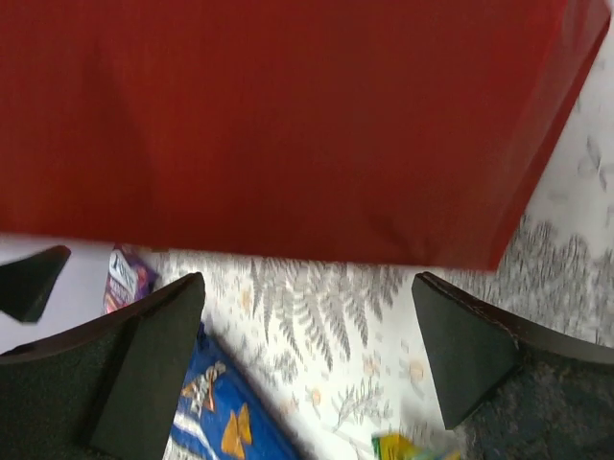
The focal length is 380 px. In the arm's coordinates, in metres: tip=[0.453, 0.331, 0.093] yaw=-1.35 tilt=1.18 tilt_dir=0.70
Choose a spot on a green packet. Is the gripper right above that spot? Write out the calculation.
Green packet: pixel (390, 446)
Going straight down, the gripper lands at: (423, 277)
Offset right in the picture ≈ -0.008 m
Offset up in the picture ≈ -0.085 m
Picture right, in the arm's axes = (cos(yaw), sin(yaw)) = (cos(-1.35), sin(-1.35)) = (0.219, -0.976)
Picture up, in the arm's axes = (-sin(yaw), cos(yaw)) = (0.976, 0.219)
Move = offset right * picture right + offset up * picture up = -0.008 * (0.219, -0.976) + (-0.085) * (0.976, 0.219) = (-0.085, -0.011) m
Target = tip + move = (0.453, 0.331) + (-0.085, -0.011) = (0.368, 0.320) m
Length of the move = sqrt((-0.085)^2 + (-0.011)^2) = 0.086 m
Lined up (within 0.02 m)? 0.086 >= 0.02, so no
